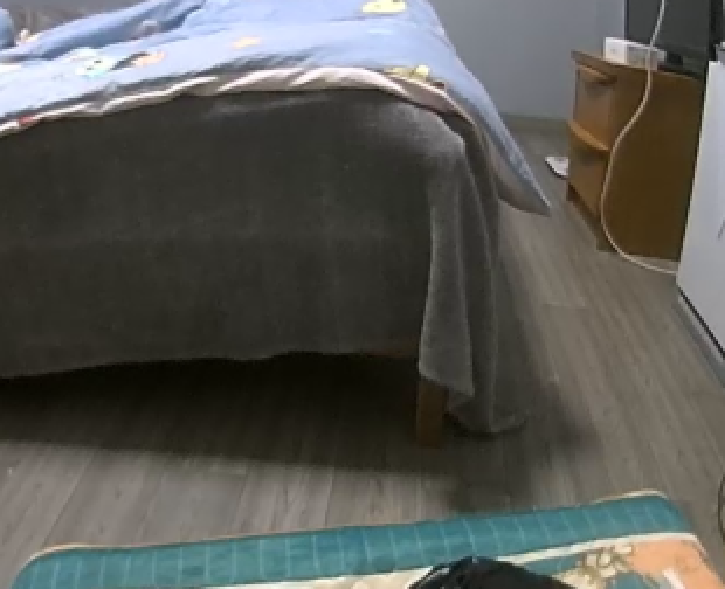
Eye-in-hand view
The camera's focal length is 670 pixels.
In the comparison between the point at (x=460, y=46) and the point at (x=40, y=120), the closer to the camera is the point at (x=40, y=120).
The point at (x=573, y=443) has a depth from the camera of 3.2 feet.
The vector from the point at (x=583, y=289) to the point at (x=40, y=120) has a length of 3.8 feet.
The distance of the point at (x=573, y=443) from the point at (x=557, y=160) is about 6.1 feet.
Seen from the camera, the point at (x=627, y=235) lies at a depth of 5.6 feet.
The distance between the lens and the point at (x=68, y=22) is 6.9 feet.
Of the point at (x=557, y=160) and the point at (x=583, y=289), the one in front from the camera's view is the point at (x=583, y=289).
